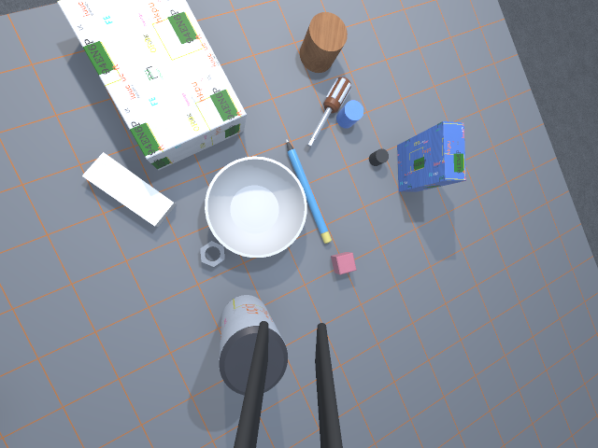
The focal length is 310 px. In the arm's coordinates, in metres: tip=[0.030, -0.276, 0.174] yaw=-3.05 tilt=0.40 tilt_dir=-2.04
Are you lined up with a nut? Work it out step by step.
Nut: at (206, 259)
Where the gripper would land: (248, 269)
Gap right in the image ≈ -0.046 m
Gap up in the image ≈ 0.011 m
Image right, in the arm's axes = (cos(yaw), sin(yaw)) = (cos(-3.05), sin(-3.05)) = (-0.996, -0.091)
Image up, in the arm's axes = (-sin(yaw), cos(yaw)) = (0.091, -0.996)
Move = gap right × image right + gap up × image up = -0.046 × (-0.996, -0.091) + 0.011 × (0.091, -0.996) = (0.047, -0.007) m
New position = tip + move = (0.030, -0.276) + (0.047, -0.007) = (0.077, -0.283) m
Length of the move = √(0.047² + (-0.007)²) = 0.048 m
Lined up (within 0.02 m)? 0.048 ≥ 0.02, so no
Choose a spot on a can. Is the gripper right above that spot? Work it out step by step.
Can: at (244, 341)
Where the gripper would land: (248, 269)
Gap right in the image ≈ -0.010 m
Gap up in the image ≈ -0.039 m
Image right, in the arm's axes = (cos(yaw), sin(yaw)) = (cos(-3.05), sin(-3.05)) = (-0.996, -0.091)
Image up, in the arm's axes = (-sin(yaw), cos(yaw)) = (0.091, -0.996)
Move = gap right × image right + gap up × image up = -0.010 × (-0.996, -0.091) + (-0.039) × (0.091, -0.996) = (0.006, 0.040) m
New position = tip + move = (0.030, -0.276) + (0.006, 0.040) = (0.036, -0.236) m
Length of the move = √(0.006² + 0.040²) = 0.040 m
Lined up (within 0.02 m)? 0.040 ≥ 0.02, so no
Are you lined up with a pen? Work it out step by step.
Pen: at (308, 192)
Where the gripper would land: (248, 269)
Gap right in the image ≈ 0.069 m
Gap up in the image ≈ 0.095 m
Image right, in the arm's axes = (cos(yaw), sin(yaw)) = (cos(-3.05), sin(-3.05)) = (-0.996, -0.091)
Image up, in the arm's axes = (-sin(yaw), cos(yaw)) = (0.091, -0.996)
Move = gap right × image right + gap up × image up = 0.069 × (-0.996, -0.091) + 0.095 × (0.091, -0.996) = (-0.060, -0.101) m
New position = tip + move = (0.030, -0.276) + (-0.060, -0.101) = (-0.030, -0.377) m
Length of the move = √((-0.060)² + (-0.101)²) = 0.117 m
Lined up (within 0.02 m)? 0.117 ≥ 0.02, so no
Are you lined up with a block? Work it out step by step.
Block: at (129, 189)
Where the gripper would land: (248, 269)
Gap right in the image ≈ -0.129 m
Gap up in the image ≈ 0.083 m
Image right, in the arm's axes = (cos(yaw), sin(yaw)) = (cos(-3.05), sin(-3.05)) = (-0.996, -0.091)
Image up, in the arm's axes = (-sin(yaw), cos(yaw)) = (0.091, -0.996)
Move = gap right × image right + gap up × image up = -0.129 × (-0.996, -0.091) + 0.083 × (0.091, -0.996) = (0.136, -0.071) m
New position = tip + move = (0.030, -0.276) + (0.136, -0.071) = (0.166, -0.347) m
Length of the move = √(0.136² + (-0.071)²) = 0.153 m
Lined up (within 0.02 m)? 0.153 ≥ 0.02, so no
